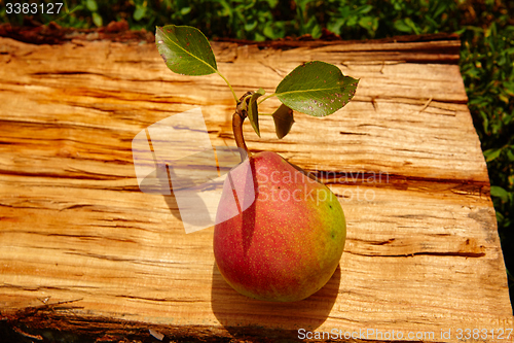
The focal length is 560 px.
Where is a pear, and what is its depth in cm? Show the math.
Pixel: (277, 231)
Edges: (259, 152), (293, 300)
Apparent size = √((293 − 259)² + (300 − 152)²) = 152 px
Physical size ≈ 8.3 cm
Distance = focal length × physical size / apparent size = 560 × 8.3 / 152 = 30.6 cm
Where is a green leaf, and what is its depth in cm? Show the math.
Pixel: (316, 89)
Edges: (276, 91), (356, 87)
Apparent size = √((356 − 276)² + (91 − 87)²) = 80 px
Physical size ≈ 4.2 cm
Distance = focal length × physical size / apparent size = 560 × 4.2 / 80 = 29.4 cm
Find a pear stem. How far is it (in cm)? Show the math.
Pixel: (239, 125)
Edges: (241, 161), (243, 95)
Apparent size = √((243 − 241)² + (161 − 95)²) = 66 px
Physical size ≈ 3.6 cm
Distance = focal length × physical size / apparent size = 560 × 3.6 / 66 = 30.5 cm
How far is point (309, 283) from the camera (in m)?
0.309
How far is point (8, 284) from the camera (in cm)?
36.1
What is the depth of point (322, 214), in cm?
31.1
